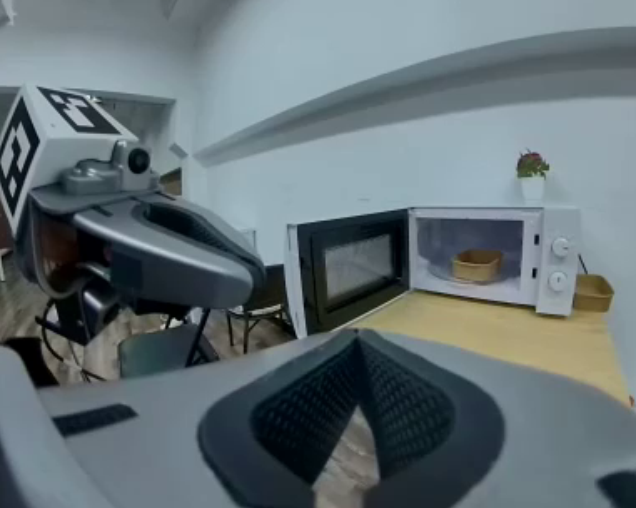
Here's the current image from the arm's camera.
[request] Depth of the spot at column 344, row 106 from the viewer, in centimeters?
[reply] 116.5 cm from the camera.
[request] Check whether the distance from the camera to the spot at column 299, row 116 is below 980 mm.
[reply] no
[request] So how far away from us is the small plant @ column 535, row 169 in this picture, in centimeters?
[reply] The camera is 54.7 cm from the small plant @ column 535, row 169.
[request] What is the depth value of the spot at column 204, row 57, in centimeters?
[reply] 223.5 cm or so.
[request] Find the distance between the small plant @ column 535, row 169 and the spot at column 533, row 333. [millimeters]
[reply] Approximately 473 mm.
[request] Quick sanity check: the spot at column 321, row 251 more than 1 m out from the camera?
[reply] no
